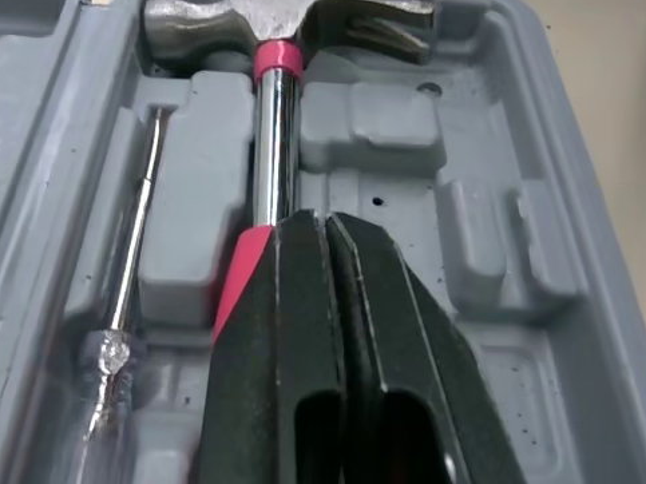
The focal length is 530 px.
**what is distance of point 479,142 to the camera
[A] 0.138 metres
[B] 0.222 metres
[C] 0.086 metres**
A

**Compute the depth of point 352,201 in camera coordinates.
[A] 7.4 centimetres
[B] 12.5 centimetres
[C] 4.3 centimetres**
B

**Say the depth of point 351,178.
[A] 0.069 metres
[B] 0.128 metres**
B

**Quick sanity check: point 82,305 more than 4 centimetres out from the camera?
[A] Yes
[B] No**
A

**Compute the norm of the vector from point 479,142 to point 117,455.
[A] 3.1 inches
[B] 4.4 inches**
B

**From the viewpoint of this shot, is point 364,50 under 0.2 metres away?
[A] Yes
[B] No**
A

